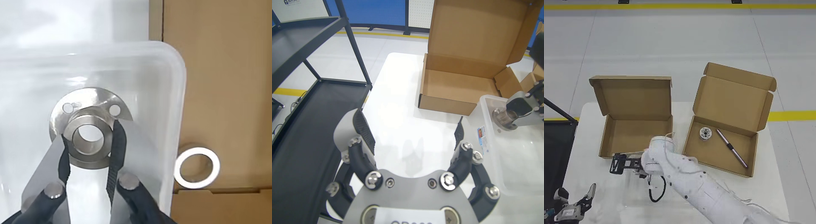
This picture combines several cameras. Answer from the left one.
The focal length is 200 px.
Say the depth of the spot at (95,47). In mm, please. Answer: 196
Find which of the spot at (229,165) and the flanged bushing seen at (91,99) lies farther from the camera. Answer: spot at (229,165)
Which object lies further away from the lens, the spot at (47,169) or the spot at (76,184)? Answer: spot at (76,184)
Next: the spot at (94,152) or the spot at (130,217), which is closer to the camera? Answer: spot at (130,217)
distance camera the spot at (2,65)
In mm, please. Answer: 186
